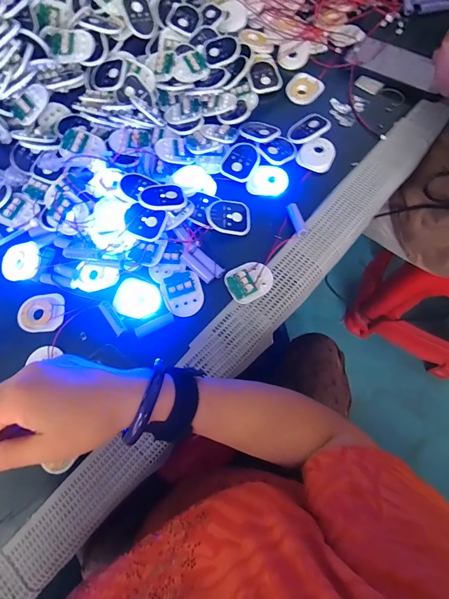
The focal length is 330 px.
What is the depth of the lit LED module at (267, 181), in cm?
47.0
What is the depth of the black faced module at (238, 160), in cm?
47.6
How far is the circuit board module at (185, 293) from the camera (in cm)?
41.8
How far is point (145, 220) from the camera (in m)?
0.414
